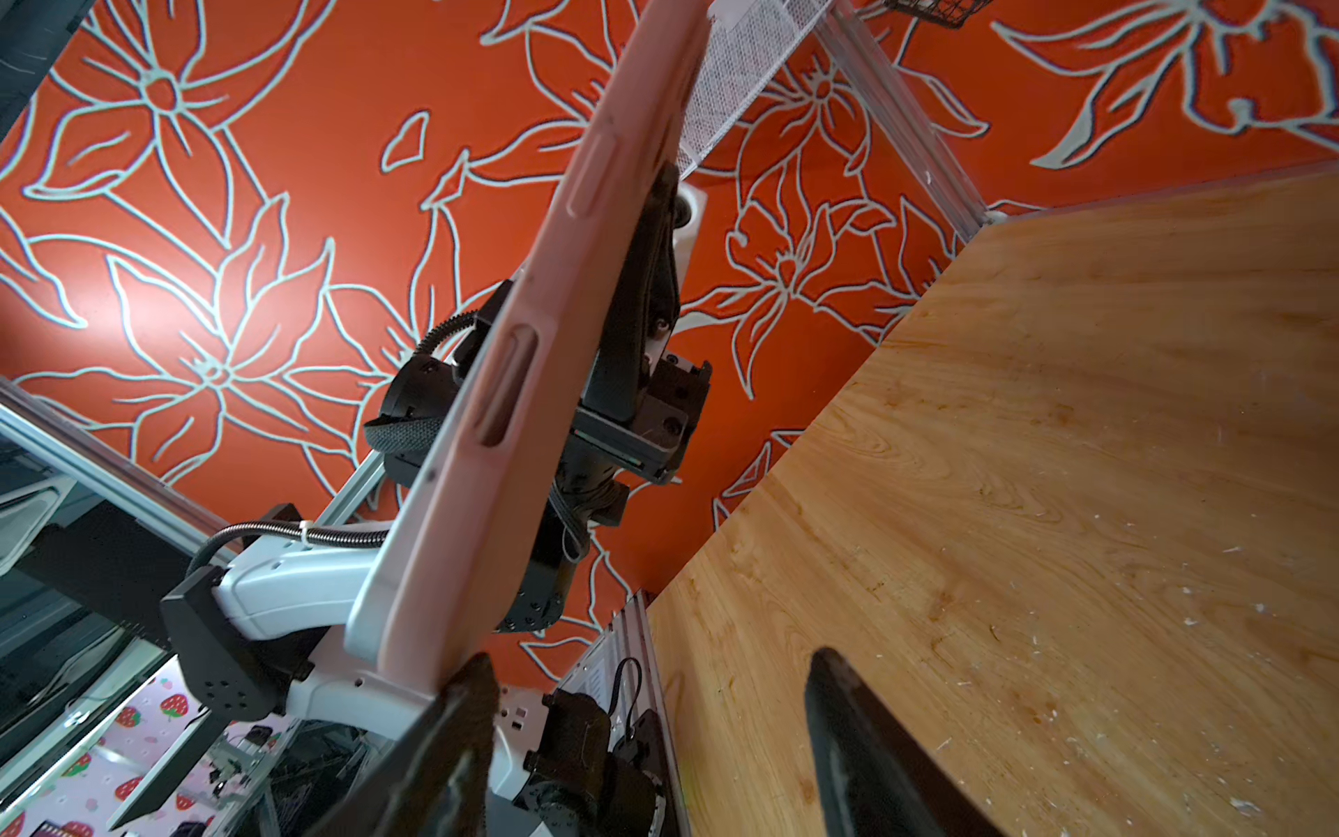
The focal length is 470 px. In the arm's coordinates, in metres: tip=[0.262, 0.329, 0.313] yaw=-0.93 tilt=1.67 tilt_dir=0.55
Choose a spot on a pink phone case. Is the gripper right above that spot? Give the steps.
Pink phone case: at (507, 364)
Going straight down, the gripper lands at: (649, 673)
Error right in the picture ≈ 0.024 m (measured parallel to the ground, though from here the point appears left of the landing spot)
Error up in the picture ≈ 0.007 m
Picture right, in the arm's axes = (cos(yaw), sin(yaw)) = (cos(-0.93), sin(-0.93)) = (0.598, -0.802)
Picture up, in the arm's axes = (-sin(yaw), cos(yaw)) = (0.802, 0.598)
Move = error right × picture right + error up × picture up = 0.024 × (0.598, -0.802) + 0.007 × (0.802, 0.598) = (0.020, -0.015) m
New position = tip + move = (0.262, 0.329) + (0.020, -0.015) = (0.282, 0.314) m
Distance to move = √(0.020² + (-0.015)²) = 0.025 m
Lined up (within 0.02 m)? 0.025 ≥ 0.02, so no
